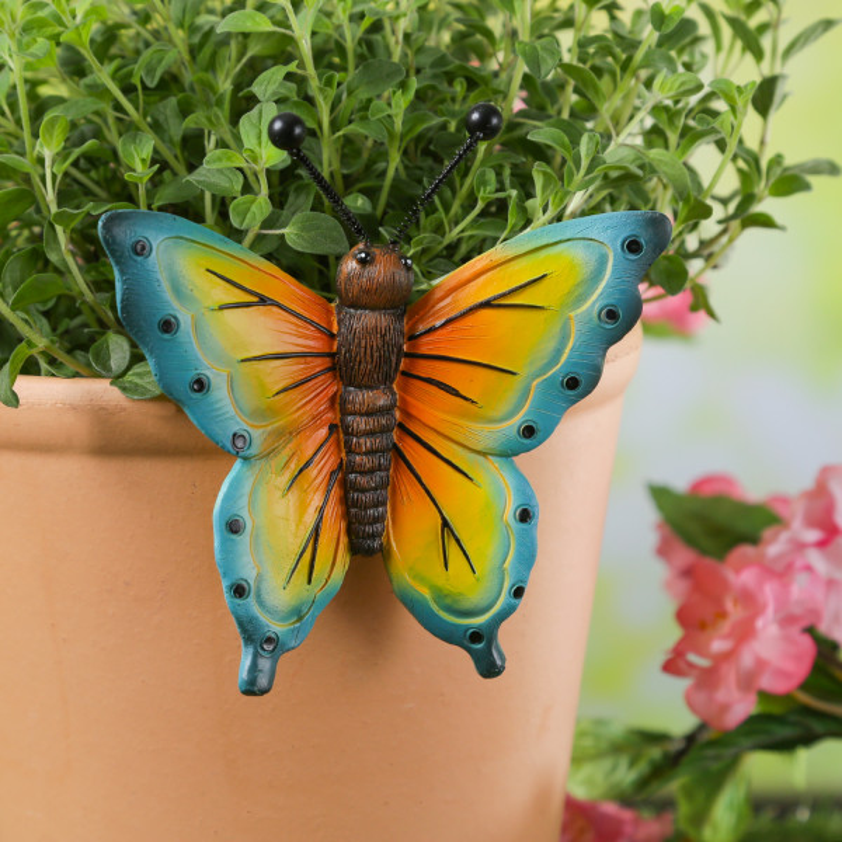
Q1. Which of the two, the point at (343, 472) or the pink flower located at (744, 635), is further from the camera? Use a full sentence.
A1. Comparing the point at (343, 472) with the pink flower located at (744, 635), the object at greater depth is the pink flower located at (744, 635).

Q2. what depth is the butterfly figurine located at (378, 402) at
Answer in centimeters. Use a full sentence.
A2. In this image, the depth of the butterfly figurine located at (378, 402) is roughly 39.0 centimeters.

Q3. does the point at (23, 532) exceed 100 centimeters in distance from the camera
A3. Nope

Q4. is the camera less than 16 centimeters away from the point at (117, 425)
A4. Nope

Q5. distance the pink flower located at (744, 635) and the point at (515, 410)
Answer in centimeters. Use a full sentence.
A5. The pink flower located at (744, 635) and the point at (515, 410) sit about 22.4 centimeters from each other.

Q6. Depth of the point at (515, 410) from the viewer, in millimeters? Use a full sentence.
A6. Relative to the camera, the point at (515, 410) sits at a depth of 394 millimeters.

